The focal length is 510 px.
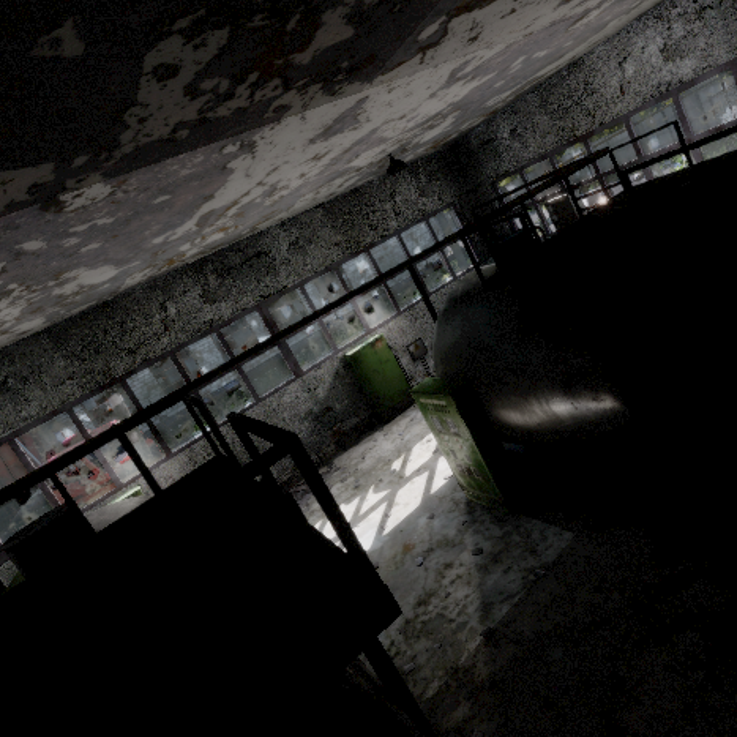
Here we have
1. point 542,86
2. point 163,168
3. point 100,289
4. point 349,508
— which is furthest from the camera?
point 542,86

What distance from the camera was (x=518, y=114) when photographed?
1467 centimetres

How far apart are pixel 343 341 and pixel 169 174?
2854cm

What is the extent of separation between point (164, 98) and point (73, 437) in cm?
1768

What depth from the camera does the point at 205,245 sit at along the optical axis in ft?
39.9

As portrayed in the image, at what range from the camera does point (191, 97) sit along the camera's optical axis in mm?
4012

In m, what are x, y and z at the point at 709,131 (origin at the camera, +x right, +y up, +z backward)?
(7.93, 5.50, -10.95)

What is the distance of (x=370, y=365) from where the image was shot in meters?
15.6

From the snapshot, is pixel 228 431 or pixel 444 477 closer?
pixel 444 477

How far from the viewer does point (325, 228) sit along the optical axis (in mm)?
15476

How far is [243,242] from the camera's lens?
47.3 feet

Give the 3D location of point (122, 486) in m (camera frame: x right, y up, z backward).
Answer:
(-6.11, -2.91, -13.24)

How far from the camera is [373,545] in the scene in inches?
401

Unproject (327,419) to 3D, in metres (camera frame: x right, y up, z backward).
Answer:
(-1.21, -1.49, -15.52)

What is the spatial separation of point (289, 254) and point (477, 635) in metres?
11.3

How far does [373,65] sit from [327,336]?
416 inches

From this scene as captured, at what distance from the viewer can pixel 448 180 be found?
1746cm

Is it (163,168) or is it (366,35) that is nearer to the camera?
(366,35)

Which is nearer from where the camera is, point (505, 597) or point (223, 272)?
point (505, 597)

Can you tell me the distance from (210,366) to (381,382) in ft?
79.2

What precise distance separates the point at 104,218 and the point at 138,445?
13.9 meters

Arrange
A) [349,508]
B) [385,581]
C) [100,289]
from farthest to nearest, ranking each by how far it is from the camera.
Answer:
[349,508], [100,289], [385,581]

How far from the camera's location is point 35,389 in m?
12.4
